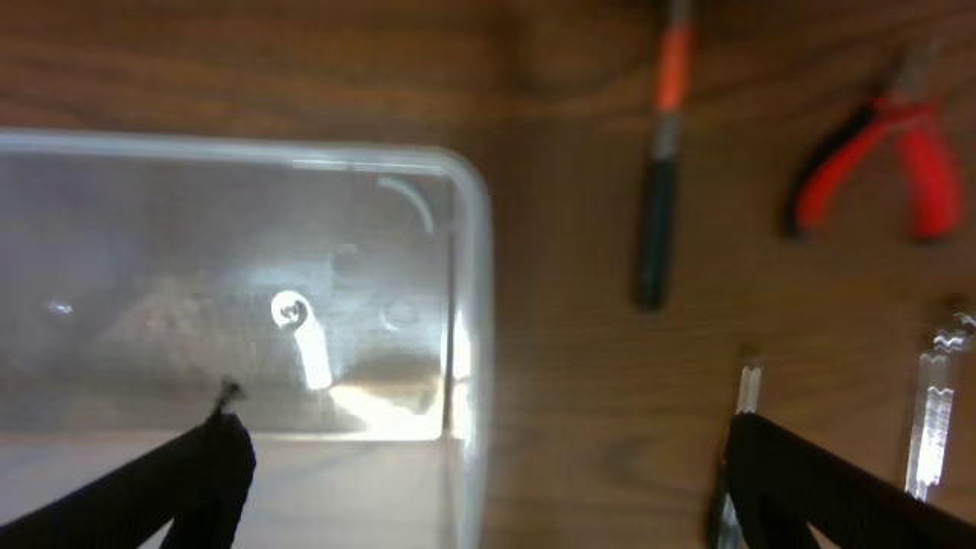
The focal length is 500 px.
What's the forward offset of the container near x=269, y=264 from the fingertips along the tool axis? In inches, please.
6.5
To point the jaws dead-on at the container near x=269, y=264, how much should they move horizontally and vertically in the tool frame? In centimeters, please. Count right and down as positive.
(-11.4, +3.3)
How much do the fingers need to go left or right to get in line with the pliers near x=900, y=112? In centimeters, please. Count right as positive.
+21.3
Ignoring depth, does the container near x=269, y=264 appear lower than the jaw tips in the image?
no
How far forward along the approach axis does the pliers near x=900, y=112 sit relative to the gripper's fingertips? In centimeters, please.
19.4
